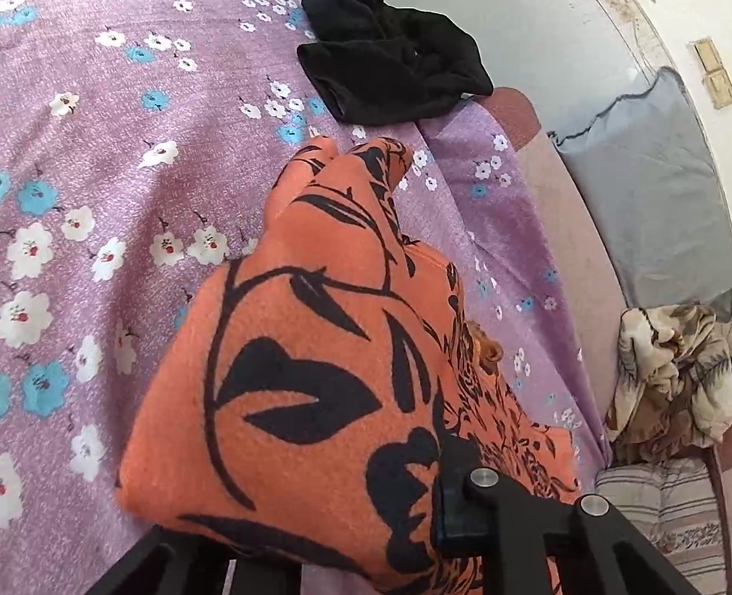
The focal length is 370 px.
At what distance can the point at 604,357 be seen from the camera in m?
0.596

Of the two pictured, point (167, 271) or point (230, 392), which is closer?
point (230, 392)

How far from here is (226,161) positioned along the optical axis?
0.709ft

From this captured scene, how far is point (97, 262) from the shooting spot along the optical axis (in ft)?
0.409

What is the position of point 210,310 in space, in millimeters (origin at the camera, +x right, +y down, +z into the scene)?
(-29, 2, 64)

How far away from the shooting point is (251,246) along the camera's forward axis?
208 millimetres

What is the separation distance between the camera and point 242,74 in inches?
10.46

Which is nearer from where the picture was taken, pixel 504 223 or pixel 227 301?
pixel 227 301

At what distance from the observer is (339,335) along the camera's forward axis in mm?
70

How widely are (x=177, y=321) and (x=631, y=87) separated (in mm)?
893

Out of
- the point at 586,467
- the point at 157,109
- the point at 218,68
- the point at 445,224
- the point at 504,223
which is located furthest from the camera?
the point at 586,467

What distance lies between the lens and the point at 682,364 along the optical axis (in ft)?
2.100

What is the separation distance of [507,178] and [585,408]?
0.469 meters

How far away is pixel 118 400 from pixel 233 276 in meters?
0.095

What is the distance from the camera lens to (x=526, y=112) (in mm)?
542

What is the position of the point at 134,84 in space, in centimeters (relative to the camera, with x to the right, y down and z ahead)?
(-15.3, -14.0, 17.3)

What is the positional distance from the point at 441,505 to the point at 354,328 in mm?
43

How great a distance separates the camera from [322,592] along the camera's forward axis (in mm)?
140

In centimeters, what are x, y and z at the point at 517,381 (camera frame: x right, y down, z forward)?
(20.6, 11.4, 46.1)

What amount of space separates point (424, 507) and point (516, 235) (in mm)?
527

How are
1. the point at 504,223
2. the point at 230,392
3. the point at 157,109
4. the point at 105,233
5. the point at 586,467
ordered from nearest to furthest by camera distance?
the point at 230,392 < the point at 105,233 < the point at 157,109 < the point at 504,223 < the point at 586,467

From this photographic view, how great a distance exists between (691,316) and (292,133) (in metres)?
0.888
